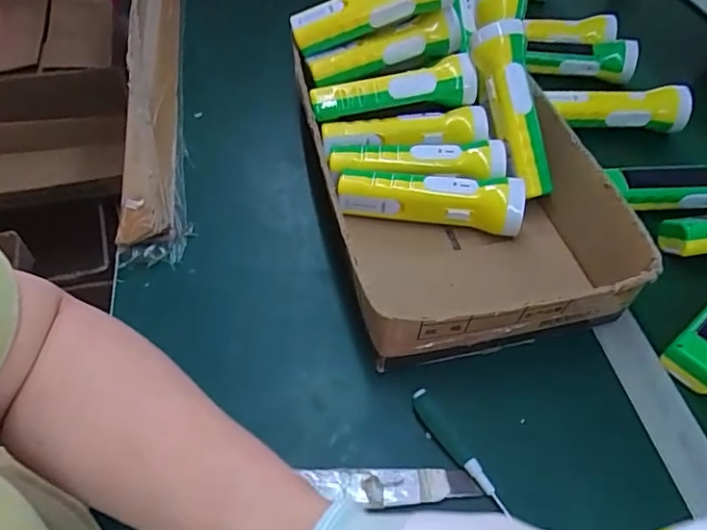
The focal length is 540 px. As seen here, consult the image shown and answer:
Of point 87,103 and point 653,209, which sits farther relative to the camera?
point 87,103

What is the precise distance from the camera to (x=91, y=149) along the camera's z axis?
4.090 feet

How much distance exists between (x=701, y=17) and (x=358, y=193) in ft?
3.160

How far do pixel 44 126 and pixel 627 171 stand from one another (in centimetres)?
123.3

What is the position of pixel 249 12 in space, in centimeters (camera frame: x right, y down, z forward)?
(-14.9, -36.3, 76.1)

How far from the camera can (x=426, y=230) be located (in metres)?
0.516

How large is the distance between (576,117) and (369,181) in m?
0.301

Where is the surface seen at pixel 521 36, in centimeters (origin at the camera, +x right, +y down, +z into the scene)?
(16.3, -22.3, 52.0)

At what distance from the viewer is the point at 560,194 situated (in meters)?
0.503

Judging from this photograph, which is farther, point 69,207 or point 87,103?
point 87,103

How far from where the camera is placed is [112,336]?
0.306m

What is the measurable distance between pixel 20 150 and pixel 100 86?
0.325 meters

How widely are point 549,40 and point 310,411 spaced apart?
0.606 m

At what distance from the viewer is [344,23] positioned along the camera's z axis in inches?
22.56

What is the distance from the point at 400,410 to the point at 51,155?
1.177m

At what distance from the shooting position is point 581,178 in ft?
1.600

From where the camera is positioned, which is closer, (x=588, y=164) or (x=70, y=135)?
(x=588, y=164)

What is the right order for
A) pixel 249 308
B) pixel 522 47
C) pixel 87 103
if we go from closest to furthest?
pixel 249 308
pixel 522 47
pixel 87 103

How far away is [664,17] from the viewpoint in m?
1.061

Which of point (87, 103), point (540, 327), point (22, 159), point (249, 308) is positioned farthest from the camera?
point (87, 103)

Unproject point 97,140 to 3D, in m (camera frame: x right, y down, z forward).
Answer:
(-0.601, -0.292, 1.248)

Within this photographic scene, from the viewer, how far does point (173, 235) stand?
0.499 meters

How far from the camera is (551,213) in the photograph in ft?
1.690
